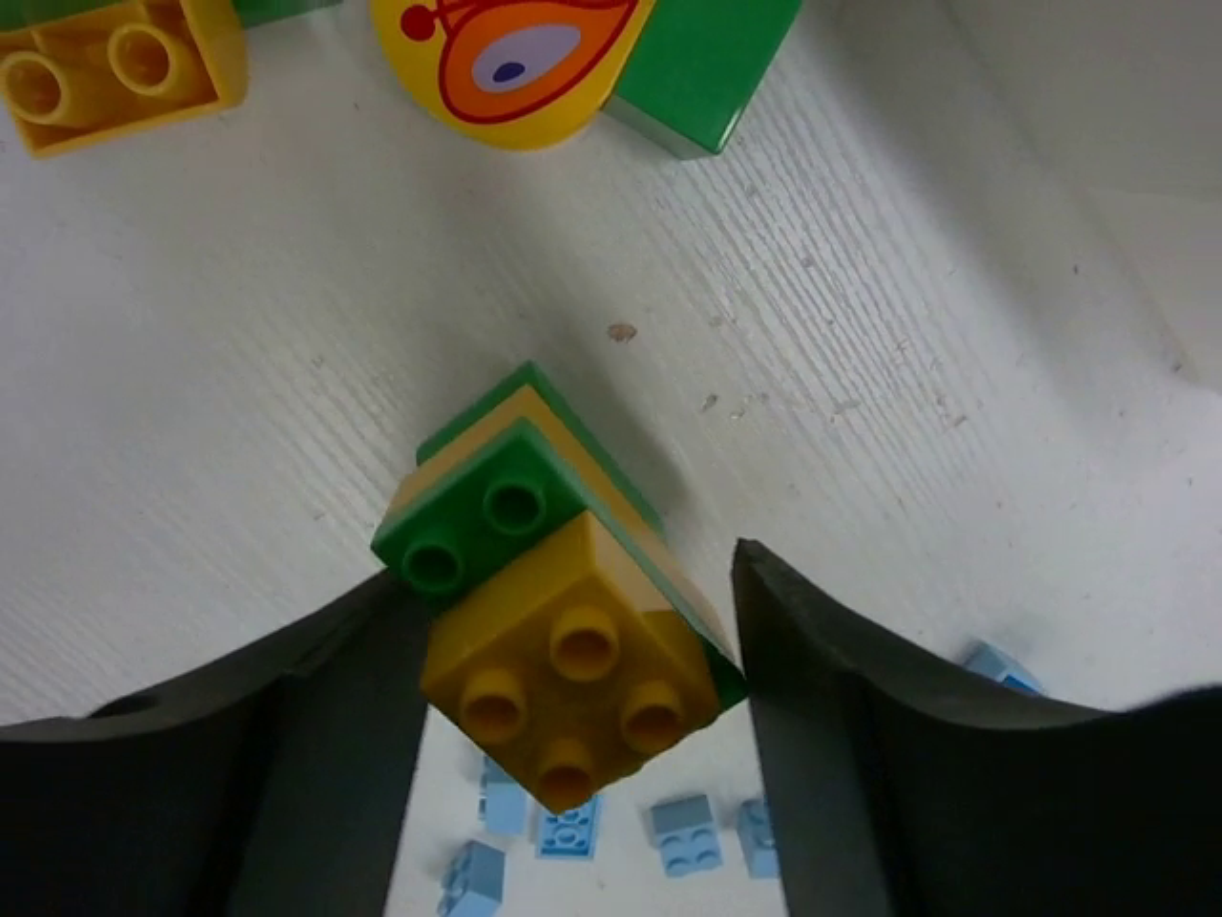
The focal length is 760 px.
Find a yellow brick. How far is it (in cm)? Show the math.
Location: (566, 667)
Endpoints: (494, 579), (638, 765)
Apparent size = √((638 − 494)² + (765 − 579)²) = 235 px
Physical size ≈ 3.5 cm
Distance from the camera = focal length × physical size / apparent size = 760 × 3.5 / 235 = 11.3 cm
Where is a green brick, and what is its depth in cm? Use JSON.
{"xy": [447, 524], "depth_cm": 11.5}
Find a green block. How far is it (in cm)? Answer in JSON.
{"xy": [701, 56], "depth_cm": 11.0}
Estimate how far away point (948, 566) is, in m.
0.182
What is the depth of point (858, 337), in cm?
16.0
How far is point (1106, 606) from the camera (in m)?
0.191
